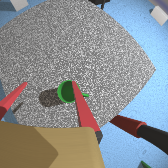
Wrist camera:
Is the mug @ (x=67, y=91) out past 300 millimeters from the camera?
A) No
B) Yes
B
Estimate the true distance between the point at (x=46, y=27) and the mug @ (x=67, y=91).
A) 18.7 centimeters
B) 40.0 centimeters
B
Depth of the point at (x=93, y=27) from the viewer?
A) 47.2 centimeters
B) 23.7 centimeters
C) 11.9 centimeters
A
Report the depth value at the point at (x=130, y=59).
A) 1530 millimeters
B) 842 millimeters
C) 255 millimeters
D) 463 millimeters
D
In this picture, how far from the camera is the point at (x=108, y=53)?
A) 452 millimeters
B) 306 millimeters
A
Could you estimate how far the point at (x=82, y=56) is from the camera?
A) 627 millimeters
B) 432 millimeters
B
